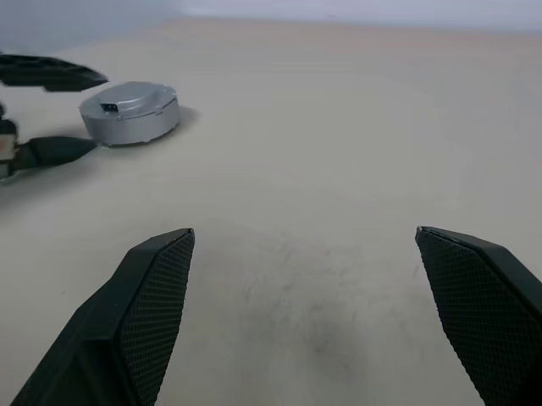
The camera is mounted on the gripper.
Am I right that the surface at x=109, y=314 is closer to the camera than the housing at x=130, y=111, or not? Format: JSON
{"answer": true}
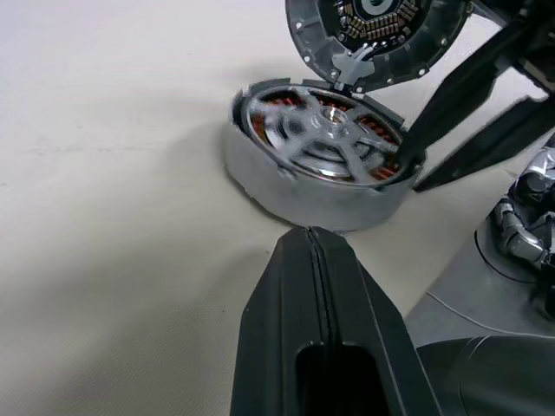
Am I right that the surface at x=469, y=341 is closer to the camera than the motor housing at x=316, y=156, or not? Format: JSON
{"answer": false}
